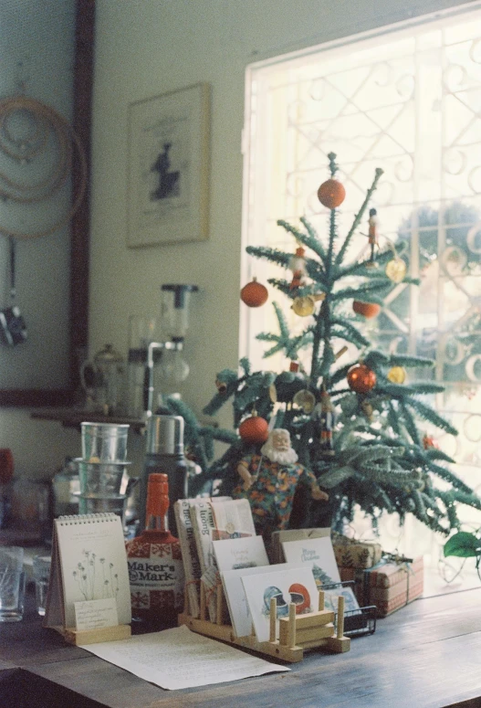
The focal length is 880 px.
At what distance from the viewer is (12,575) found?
154 centimetres

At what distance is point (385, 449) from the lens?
186 cm

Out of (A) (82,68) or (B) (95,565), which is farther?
(A) (82,68)

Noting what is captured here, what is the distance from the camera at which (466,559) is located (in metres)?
2.28

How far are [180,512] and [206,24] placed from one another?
1.89 m

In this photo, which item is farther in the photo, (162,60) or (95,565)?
(162,60)

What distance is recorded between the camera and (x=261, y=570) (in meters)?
1.46

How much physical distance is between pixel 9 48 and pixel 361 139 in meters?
1.45

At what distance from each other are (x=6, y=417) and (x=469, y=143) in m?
1.87

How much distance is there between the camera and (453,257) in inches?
92.5

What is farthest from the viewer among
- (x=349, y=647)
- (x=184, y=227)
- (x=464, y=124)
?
(x=184, y=227)

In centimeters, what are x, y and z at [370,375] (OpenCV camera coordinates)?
(29, 5, 194)

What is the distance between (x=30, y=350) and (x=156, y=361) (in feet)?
1.96

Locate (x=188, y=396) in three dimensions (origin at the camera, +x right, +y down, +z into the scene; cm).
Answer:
(-17, 14, 291)

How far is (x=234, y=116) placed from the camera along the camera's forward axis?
9.07 ft

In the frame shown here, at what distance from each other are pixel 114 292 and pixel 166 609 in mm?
1864

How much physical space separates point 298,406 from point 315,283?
291 millimetres

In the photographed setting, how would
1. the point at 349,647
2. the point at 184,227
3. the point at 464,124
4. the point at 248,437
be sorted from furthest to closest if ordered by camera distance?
the point at 184,227
the point at 464,124
the point at 248,437
the point at 349,647

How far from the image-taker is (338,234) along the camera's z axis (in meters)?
2.05

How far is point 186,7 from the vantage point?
2949 millimetres

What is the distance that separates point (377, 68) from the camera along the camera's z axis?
2514mm

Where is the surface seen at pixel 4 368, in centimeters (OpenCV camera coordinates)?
(-86, 5, 320)

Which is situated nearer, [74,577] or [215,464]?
[74,577]
